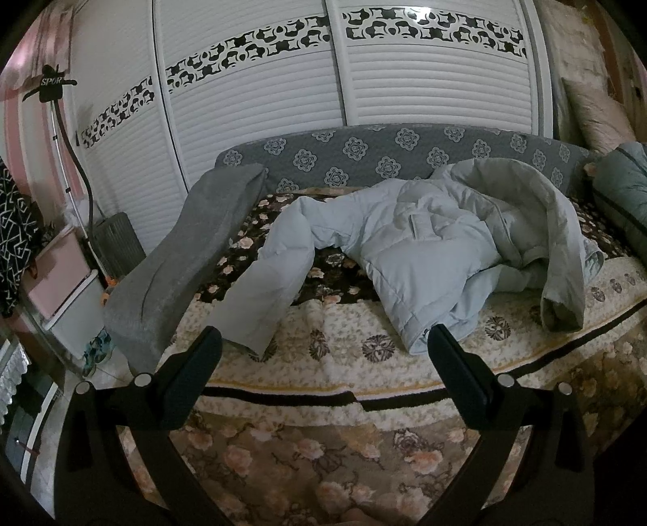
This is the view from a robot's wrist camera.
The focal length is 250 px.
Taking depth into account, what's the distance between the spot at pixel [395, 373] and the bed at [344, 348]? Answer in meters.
~0.088 m.

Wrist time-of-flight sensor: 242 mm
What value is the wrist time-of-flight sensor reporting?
The wrist time-of-flight sensor reports 242 mm.

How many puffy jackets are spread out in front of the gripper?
There is one puffy jacket.

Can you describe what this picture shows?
A pale puffy jacket lies spread out on a flower-patterned cover, with white sliding doors behind it and the dark jaws of a gripper in the foreground.

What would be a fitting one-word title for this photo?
Jacket

